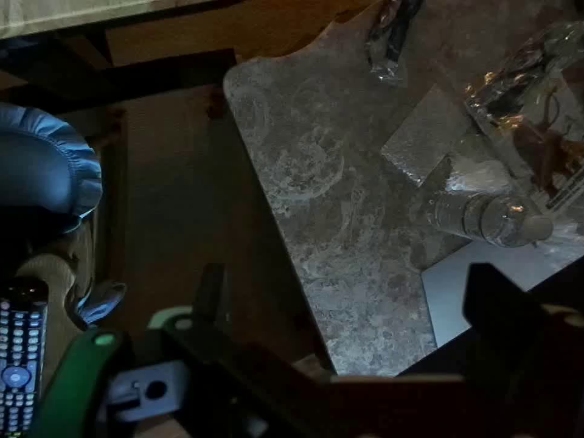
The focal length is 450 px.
What's the camera's distance to the spot at (x=395, y=288) (inches)? Leave out the unit.
27

Looking at this photo, what's the depth of the spot at (x=510, y=152) (inches)? Leave out the unit.
27

Between the spot at (x=47, y=155) and the spot at (x=308, y=372), what's closest to the camera?
spot at (x=47, y=155)

Is the spot at (x=417, y=53) or the spot at (x=288, y=347) the nearer one?
spot at (x=417, y=53)

Where along the depth axis is the spot at (x=367, y=289), counting from the camera (inches)? Leave out the unit.
27

